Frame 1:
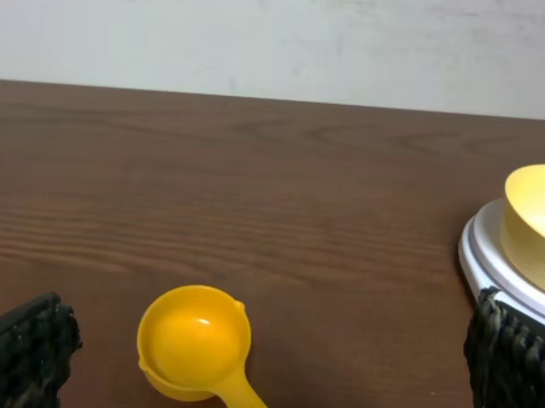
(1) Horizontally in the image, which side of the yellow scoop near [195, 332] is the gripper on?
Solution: right
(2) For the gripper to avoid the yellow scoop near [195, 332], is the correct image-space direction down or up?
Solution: up
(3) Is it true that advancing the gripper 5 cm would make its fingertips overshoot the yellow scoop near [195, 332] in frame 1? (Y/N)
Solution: N.
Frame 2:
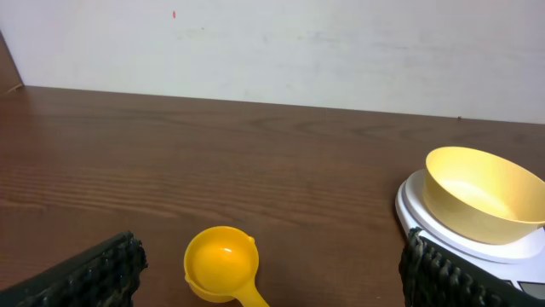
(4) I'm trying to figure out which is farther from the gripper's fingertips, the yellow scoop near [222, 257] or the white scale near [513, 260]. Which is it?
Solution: white scale
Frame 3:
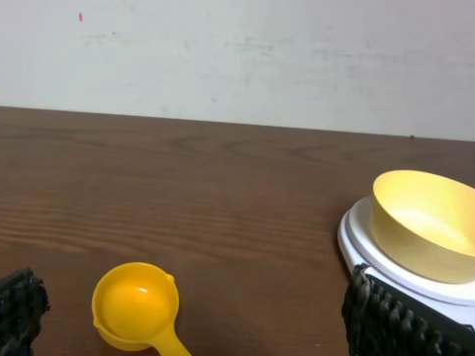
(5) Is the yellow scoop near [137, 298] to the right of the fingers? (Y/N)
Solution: N.
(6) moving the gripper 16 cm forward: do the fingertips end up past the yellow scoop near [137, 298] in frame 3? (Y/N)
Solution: Y.
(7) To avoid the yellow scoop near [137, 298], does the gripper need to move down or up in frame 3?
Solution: up
